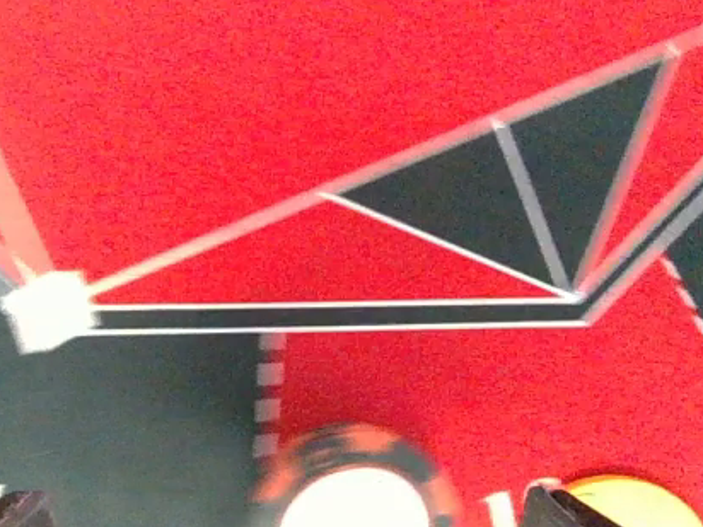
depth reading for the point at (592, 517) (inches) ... 3.3
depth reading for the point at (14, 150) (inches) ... 4.9
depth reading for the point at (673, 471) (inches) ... 6.1
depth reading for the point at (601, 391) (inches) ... 6.0
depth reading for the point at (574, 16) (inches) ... 5.8
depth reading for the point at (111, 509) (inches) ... 5.1
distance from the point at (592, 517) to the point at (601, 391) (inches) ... 2.9
